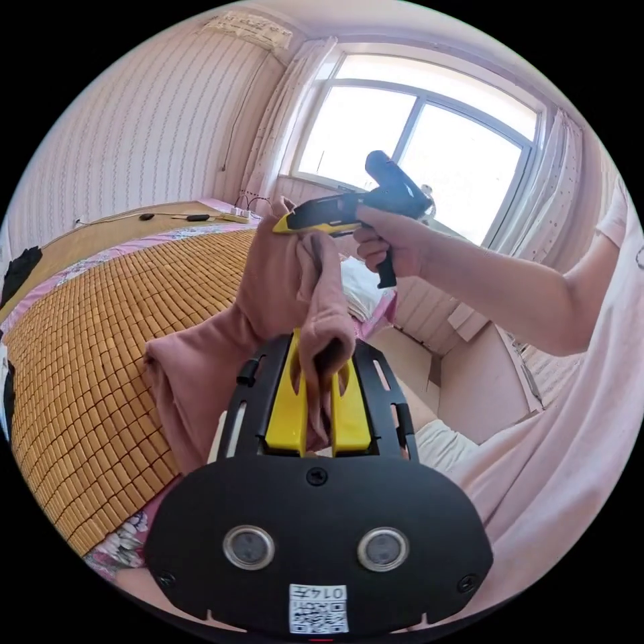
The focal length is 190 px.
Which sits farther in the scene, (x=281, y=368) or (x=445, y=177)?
(x=445, y=177)

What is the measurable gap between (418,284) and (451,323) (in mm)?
453

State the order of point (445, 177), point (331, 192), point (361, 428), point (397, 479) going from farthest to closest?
point (331, 192), point (445, 177), point (361, 428), point (397, 479)

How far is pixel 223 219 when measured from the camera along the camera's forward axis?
1140mm

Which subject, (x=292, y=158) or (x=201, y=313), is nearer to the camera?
(x=201, y=313)

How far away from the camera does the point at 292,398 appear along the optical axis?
0.077 metres

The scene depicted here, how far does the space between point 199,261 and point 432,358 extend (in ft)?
6.470

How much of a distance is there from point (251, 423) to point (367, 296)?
0.698 meters

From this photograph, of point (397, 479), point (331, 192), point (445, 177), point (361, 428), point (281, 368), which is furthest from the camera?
point (331, 192)

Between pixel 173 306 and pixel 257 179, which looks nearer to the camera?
pixel 173 306

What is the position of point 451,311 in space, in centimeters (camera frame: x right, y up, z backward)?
(113.0, 14.9, -147.0)

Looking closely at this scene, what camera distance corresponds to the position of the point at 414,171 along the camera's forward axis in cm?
124.4

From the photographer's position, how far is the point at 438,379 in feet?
4.908

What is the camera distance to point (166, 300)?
44.9 centimetres

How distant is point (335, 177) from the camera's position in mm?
1637

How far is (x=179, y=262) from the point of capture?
60.3 centimetres

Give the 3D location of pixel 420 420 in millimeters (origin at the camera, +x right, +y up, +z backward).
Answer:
(182, -176, -312)

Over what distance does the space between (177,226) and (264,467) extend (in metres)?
1.398

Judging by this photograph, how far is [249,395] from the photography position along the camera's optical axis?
0.075 metres

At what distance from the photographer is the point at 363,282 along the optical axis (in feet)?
2.520

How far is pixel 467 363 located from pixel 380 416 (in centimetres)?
160.3

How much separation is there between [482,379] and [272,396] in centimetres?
138.4

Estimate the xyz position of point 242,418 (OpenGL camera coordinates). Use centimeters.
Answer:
(-3.3, -3.6, -6.6)
